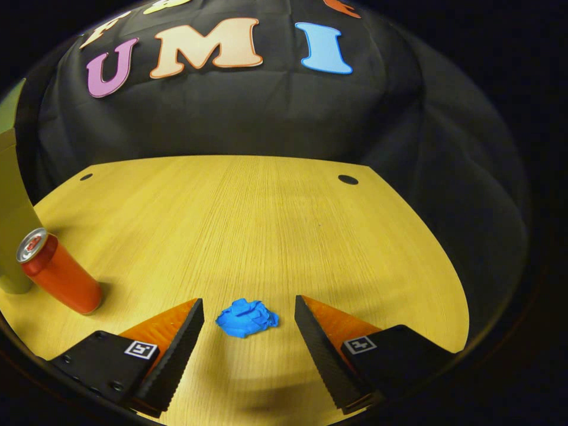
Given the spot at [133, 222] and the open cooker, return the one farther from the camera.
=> Open cooker not found
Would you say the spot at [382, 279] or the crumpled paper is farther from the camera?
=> spot at [382, 279]
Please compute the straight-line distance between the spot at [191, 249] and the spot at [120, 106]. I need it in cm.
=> 70.8
